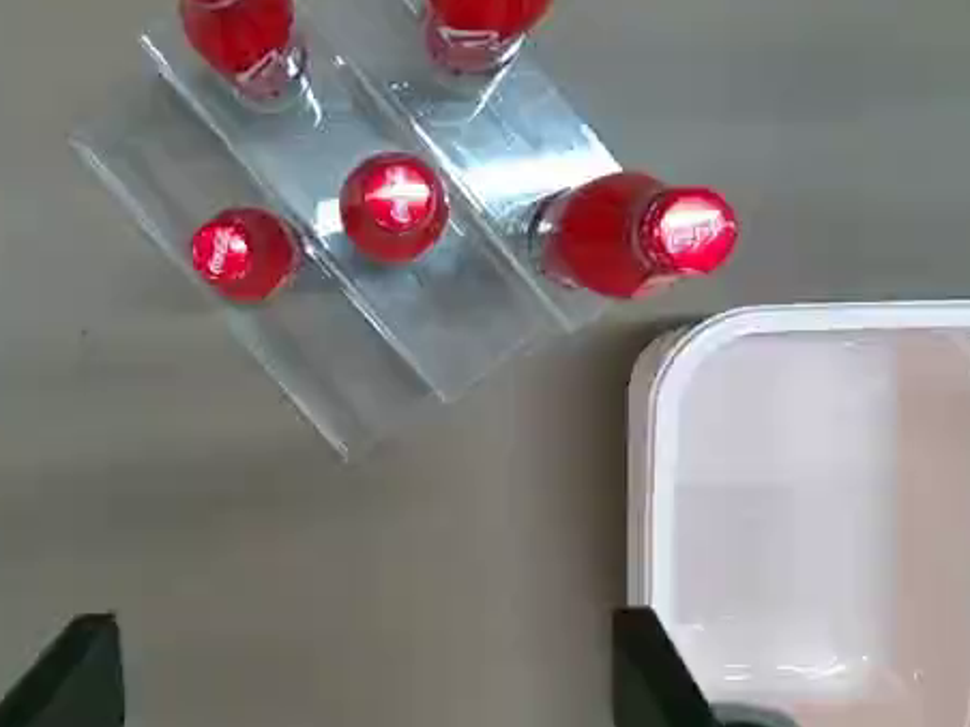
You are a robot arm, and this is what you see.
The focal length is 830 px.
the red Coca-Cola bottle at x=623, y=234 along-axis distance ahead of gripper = 0.139 meters
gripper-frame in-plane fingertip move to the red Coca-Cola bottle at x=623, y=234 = 0.078 meters to the right, 0.070 meters up
